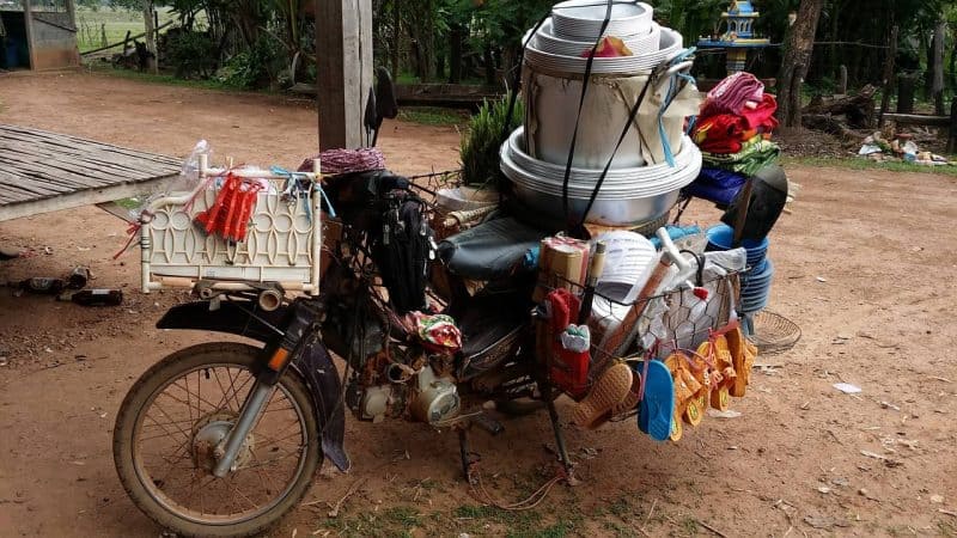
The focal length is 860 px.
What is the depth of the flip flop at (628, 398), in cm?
305.3
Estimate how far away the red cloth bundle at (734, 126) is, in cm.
377.9
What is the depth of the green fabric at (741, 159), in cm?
377.3
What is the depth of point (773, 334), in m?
4.625
